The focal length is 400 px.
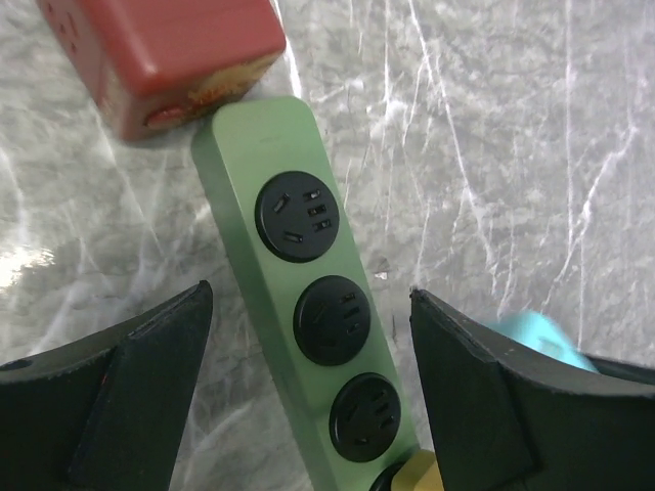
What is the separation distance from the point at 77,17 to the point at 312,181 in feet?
0.296

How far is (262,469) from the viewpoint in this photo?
0.174 meters

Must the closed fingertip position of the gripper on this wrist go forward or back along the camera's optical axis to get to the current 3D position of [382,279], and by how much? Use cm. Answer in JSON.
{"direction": "forward", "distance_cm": 6.8}

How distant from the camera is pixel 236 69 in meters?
0.128

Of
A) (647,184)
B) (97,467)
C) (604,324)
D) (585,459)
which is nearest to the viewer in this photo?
(585,459)

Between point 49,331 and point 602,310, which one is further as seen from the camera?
point 602,310

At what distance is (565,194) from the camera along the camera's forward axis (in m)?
0.324

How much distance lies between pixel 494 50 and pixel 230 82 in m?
0.231

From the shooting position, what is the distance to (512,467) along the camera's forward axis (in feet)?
0.231

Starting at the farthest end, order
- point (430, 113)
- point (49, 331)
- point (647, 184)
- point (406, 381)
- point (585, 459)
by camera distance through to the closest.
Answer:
point (647, 184) > point (430, 113) > point (406, 381) > point (49, 331) > point (585, 459)

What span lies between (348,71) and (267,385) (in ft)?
0.542

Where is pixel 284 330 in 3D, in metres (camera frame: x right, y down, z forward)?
(-0.016, 0.032, 0.154)

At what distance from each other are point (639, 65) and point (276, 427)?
0.509m

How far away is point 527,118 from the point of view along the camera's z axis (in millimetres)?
303

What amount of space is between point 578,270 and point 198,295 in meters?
0.315

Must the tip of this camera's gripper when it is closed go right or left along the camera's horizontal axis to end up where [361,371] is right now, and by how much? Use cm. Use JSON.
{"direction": "right", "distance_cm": 2.1}

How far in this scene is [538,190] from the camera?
0.995ft

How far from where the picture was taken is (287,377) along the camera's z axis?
16.5 cm

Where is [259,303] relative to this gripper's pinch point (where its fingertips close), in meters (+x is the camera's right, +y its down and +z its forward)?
(-0.021, 0.005, 0.013)

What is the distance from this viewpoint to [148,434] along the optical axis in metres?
0.098

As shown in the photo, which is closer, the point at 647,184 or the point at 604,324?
the point at 604,324

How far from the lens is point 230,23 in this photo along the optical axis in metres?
0.120

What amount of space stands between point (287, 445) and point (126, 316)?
0.091 m

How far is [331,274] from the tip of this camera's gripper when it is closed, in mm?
19

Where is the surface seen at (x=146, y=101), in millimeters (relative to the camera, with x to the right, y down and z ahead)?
(-53, -43, 117)

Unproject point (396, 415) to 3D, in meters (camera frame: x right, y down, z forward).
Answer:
(0.031, 0.074, 0.175)

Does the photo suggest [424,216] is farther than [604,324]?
No
